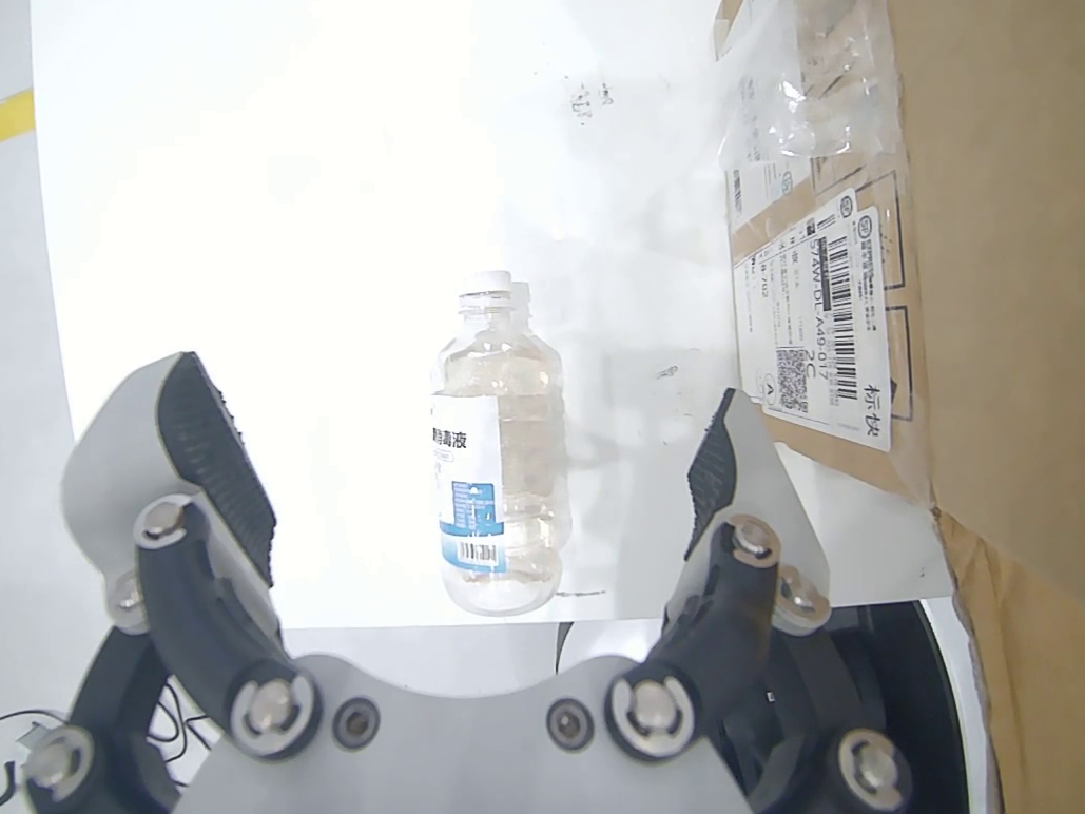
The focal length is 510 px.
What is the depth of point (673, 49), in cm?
28.4
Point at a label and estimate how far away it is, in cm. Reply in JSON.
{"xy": [812, 292], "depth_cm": 19.0}
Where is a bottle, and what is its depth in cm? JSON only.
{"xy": [499, 439], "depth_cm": 25.4}
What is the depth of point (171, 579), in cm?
7.3
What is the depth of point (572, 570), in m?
0.312
